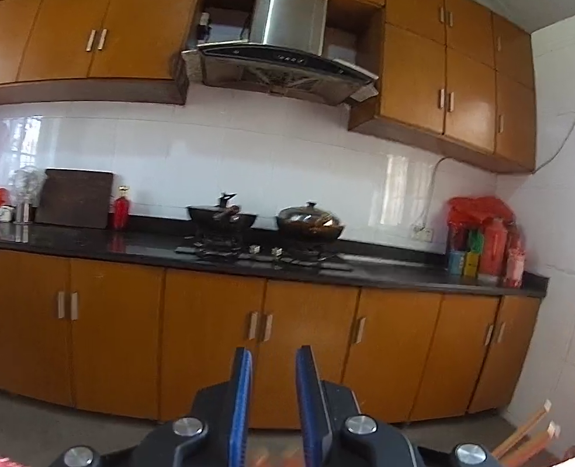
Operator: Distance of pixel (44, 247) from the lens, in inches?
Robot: 46.4
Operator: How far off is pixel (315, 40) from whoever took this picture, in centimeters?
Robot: 158.0
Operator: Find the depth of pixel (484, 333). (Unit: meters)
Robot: 1.580
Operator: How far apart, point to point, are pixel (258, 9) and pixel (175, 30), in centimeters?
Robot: 42.1
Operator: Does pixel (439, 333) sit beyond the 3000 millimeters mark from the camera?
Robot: Nope.
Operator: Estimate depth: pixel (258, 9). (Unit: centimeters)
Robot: 151.3
